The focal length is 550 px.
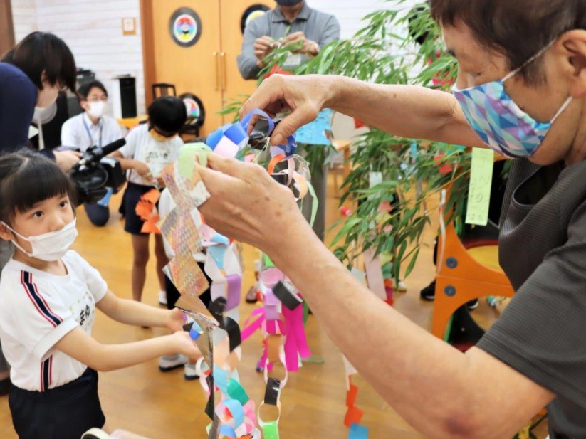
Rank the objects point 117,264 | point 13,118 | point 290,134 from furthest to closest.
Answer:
point 117,264 > point 13,118 > point 290,134

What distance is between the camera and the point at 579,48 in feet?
2.18

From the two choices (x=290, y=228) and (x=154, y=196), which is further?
(x=154, y=196)

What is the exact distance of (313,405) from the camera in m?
2.37

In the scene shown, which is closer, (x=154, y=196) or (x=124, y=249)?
(x=154, y=196)

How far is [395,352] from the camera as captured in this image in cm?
64

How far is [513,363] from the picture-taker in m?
0.62

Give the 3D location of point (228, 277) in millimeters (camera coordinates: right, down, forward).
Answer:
(-117, 106, 992)

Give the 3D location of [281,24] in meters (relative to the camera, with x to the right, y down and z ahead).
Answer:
(-0.07, -1.16, 3.26)

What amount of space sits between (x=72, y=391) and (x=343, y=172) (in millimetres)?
4243

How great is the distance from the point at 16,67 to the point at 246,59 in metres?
1.38

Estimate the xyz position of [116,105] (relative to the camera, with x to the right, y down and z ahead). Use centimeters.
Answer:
(-222, -143, 684)

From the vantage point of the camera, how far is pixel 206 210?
75 cm

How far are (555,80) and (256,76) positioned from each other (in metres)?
2.60

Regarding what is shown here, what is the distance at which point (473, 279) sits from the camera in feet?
7.11

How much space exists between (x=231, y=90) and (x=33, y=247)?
5.45m

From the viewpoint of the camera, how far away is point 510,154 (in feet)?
2.86

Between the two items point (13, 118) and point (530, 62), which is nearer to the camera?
point (530, 62)

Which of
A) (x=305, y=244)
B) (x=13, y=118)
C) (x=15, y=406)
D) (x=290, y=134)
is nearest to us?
(x=305, y=244)

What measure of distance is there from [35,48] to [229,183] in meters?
1.88

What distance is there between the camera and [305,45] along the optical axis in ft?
8.60

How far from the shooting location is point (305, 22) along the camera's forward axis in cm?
323

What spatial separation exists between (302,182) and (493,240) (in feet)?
5.67
